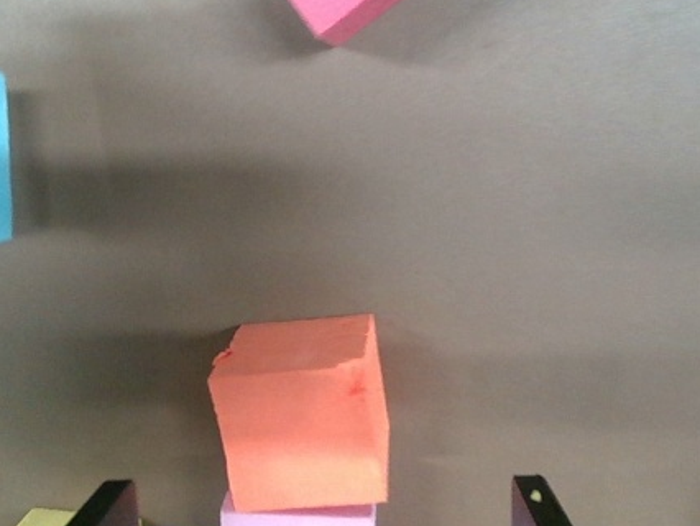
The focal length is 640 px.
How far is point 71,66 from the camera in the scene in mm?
276

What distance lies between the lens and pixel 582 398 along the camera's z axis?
0.293 m

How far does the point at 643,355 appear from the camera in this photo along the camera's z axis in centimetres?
28.5

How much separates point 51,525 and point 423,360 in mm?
204

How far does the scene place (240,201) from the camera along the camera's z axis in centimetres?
28.2

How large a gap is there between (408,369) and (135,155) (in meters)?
0.156

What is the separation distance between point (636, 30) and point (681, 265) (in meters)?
0.102

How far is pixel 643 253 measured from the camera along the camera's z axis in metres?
0.273

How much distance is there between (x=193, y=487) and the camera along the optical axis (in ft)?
1.064

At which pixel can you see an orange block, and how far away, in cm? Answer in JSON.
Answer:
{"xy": [298, 413], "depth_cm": 23.9}

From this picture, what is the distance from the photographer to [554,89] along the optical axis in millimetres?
259

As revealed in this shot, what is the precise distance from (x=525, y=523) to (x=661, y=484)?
20.6 cm

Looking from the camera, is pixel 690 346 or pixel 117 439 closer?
pixel 690 346

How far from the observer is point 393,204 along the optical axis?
276 millimetres

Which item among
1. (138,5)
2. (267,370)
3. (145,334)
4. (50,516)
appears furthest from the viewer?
(50,516)

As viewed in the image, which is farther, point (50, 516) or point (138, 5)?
point (50, 516)

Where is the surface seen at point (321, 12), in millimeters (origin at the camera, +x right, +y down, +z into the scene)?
(-9, -81, 205)

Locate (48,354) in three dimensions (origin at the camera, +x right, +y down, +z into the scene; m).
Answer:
(-0.147, 0.044, 0.313)
